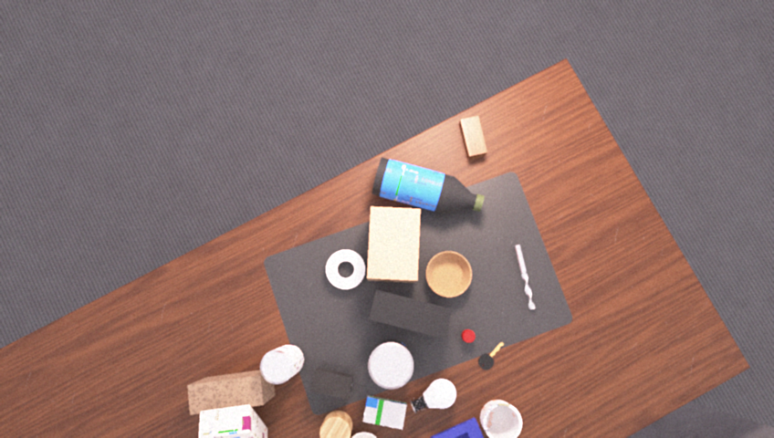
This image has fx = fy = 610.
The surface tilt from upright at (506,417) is 90°.
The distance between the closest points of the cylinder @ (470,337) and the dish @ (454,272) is 6cm.
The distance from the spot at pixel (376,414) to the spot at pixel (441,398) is 12cm.
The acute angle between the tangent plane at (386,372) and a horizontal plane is 0°.
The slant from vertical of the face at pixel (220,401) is 90°.
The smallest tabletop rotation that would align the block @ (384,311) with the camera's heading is 78°.
